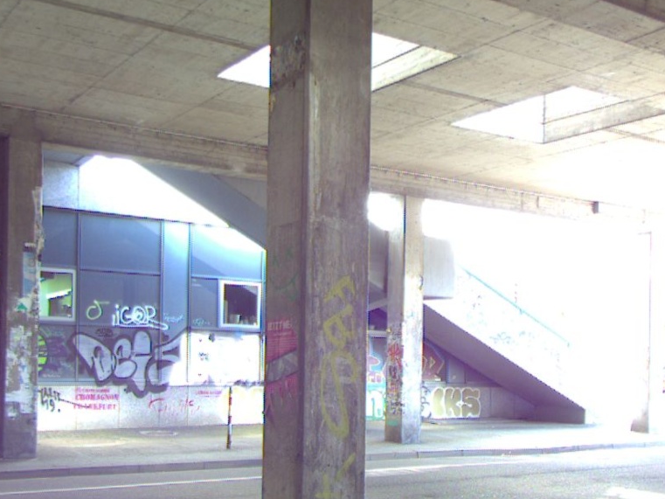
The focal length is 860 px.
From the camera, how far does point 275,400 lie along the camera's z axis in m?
5.32

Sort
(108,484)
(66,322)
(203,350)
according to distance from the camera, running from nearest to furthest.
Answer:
(108,484), (66,322), (203,350)

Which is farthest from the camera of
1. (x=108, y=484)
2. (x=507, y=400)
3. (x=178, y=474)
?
(x=507, y=400)

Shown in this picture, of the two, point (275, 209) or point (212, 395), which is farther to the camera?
point (212, 395)

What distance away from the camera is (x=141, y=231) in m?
17.2

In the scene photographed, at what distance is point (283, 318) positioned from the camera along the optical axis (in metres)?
5.32

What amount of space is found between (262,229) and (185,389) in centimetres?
1242

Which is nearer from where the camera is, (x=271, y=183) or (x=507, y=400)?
(x=271, y=183)

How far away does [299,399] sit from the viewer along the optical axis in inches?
202

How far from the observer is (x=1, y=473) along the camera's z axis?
34.6 feet

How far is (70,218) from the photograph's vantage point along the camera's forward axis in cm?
1643

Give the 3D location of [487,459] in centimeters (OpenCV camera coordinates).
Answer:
(235, 306, 1289)

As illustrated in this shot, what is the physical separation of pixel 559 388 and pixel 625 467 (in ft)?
29.0

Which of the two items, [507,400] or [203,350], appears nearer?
[203,350]

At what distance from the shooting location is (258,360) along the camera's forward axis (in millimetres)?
5473

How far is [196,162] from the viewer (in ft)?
46.8

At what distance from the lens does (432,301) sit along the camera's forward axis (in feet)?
61.4

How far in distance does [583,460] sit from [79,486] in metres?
7.54

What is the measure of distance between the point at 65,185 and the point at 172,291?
113 inches

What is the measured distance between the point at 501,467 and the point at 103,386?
822cm

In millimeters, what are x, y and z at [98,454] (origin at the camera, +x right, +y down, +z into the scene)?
(-3383, 2832, 12046)

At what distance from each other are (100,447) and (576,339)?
15.1m

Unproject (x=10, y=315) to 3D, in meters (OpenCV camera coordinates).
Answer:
(-4.60, 0.90, 12.06)
